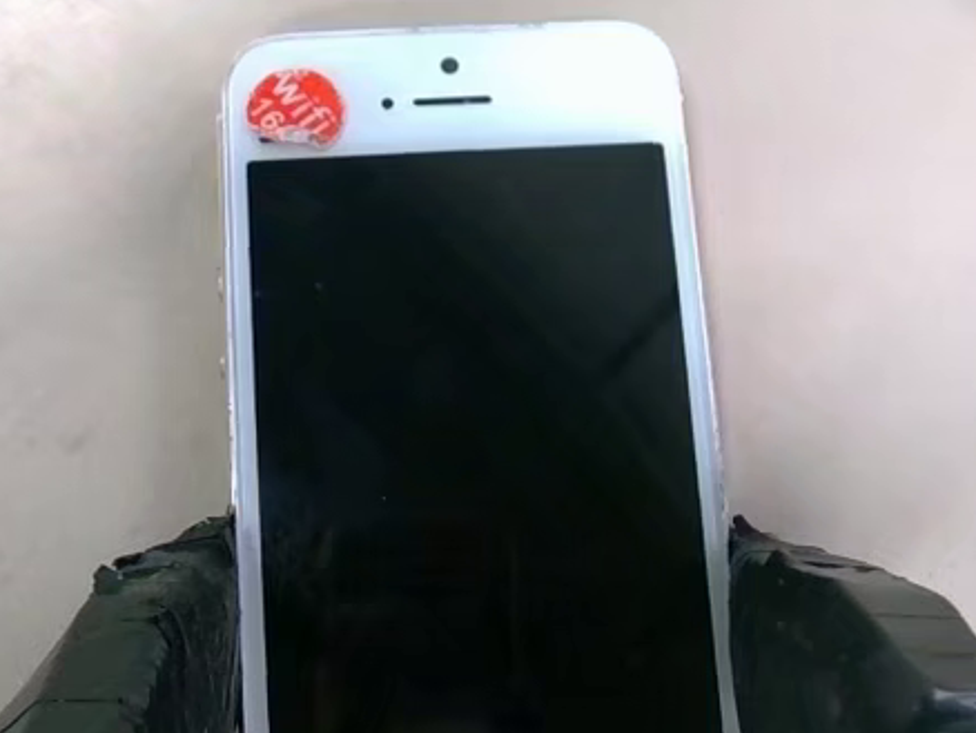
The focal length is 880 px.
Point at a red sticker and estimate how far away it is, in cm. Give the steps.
Location: (297, 105)
Edges: (250, 99), (345, 113)
Apparent size = sqrt((345 - 250)^2 + (113 - 99)^2) = 96 px
Real size: about 1.2 cm
Depth = focal length * real size / apparent size = 880 * 1.2 / 96 = 11.0 cm
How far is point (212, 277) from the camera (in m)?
0.11
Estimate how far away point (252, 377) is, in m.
0.10
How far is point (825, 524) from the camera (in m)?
0.11
